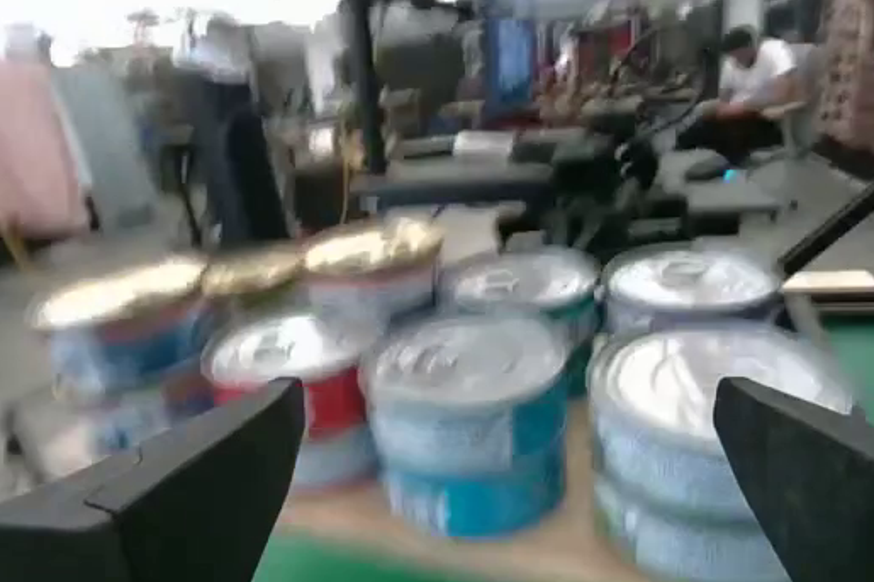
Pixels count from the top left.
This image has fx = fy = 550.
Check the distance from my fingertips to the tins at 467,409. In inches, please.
3.5
